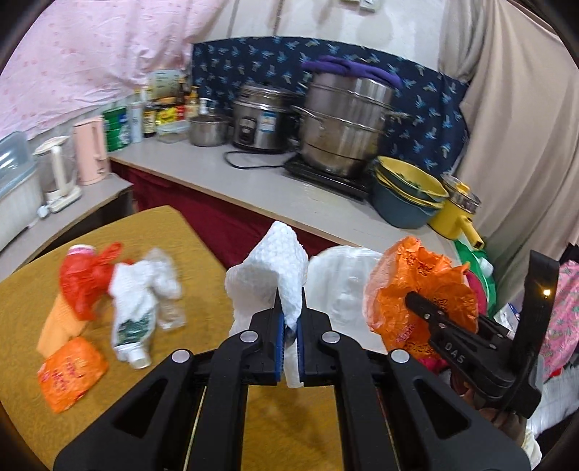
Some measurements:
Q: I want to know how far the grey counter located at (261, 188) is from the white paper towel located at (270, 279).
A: 49.9cm
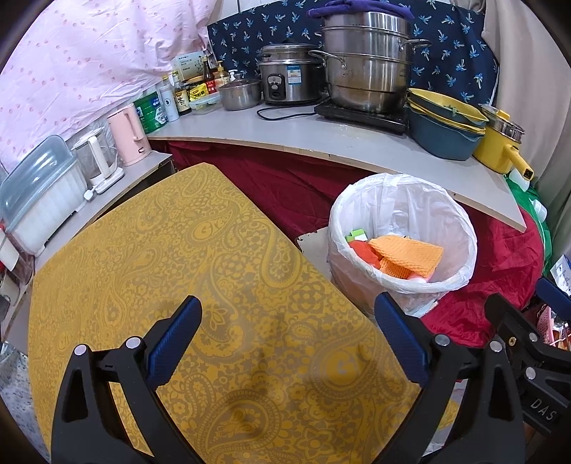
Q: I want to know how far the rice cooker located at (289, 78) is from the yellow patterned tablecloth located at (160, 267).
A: 72.9cm
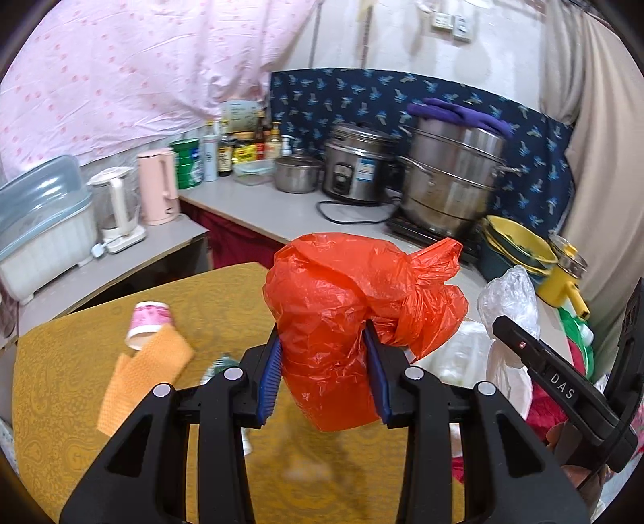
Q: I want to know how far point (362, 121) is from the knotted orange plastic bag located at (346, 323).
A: 103.3cm
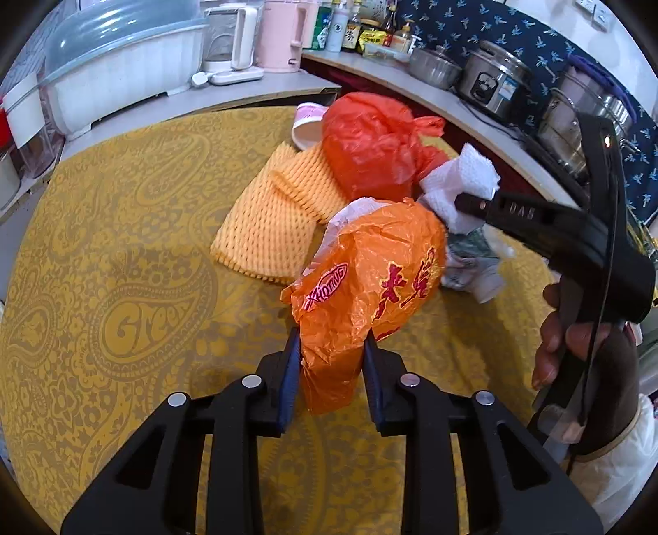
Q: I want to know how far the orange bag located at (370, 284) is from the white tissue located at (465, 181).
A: 15.5cm
